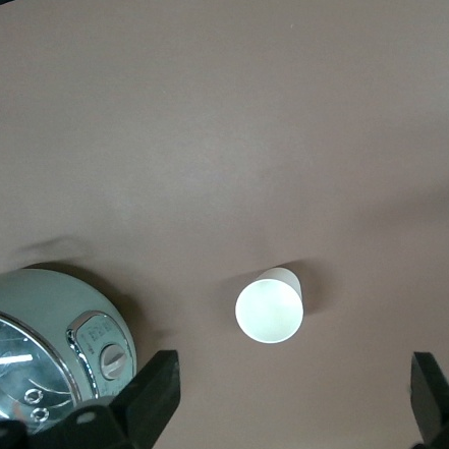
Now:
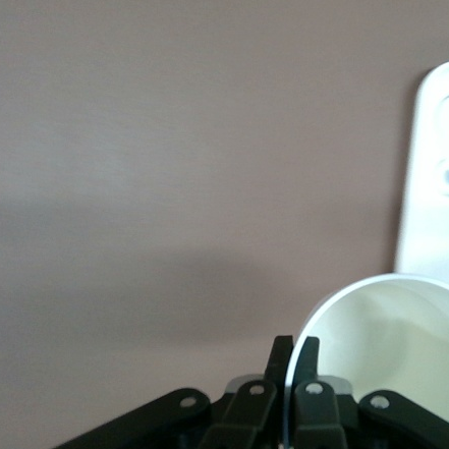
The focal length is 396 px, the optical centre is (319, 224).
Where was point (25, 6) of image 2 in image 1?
[280, 100]
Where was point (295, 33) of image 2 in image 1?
[439, 65]
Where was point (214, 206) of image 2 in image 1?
[412, 187]
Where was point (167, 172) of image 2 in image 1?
[380, 174]
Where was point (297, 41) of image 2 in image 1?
[442, 70]
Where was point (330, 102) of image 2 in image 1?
out of view
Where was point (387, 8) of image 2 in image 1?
out of view
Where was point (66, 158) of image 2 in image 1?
[320, 181]
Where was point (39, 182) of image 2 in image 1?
[308, 200]
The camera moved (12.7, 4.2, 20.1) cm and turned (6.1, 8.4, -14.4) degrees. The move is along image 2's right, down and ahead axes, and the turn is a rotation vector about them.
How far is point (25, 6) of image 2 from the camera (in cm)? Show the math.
In image 1: (280, 100)
Lens distortion: small
With the camera's turn undone = (280, 100) rotated by (-6.1, -8.4, 14.4) degrees = (250, 130)
Disparity in x = 250 − 25 = 225 px
Pixels from centre = 250 − 319 = -69 px
Depth = (focal length × move right − pixels from centre × move ahead) ÷ disparity = (396 × 12.7 − (-69) × 20.1) ÷ 225 = (5029.2 − (-1386.9)) ÷ 225 = 6416.1 ÷ 225 = 28.5 cm
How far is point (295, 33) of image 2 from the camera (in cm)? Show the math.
In image 1: (439, 65)
Lens distortion: small
With the camera's turn undone = (439, 65) rotated by (-6.1, -8.4, 14.4) degrees = (404, 142)
Disparity in x = 404 − 295 = 109 px
Pixels from centre = 404 − 319 = 85 px
Depth = (focal length × move right − pixels from centre × move ahead) ÷ disparity = (396 × 12.7 − 85 × 20.1) ÷ 109 = (5029.2 − 1708.5) ÷ 109 = 3320.7 ÷ 109 = 30.5 cm
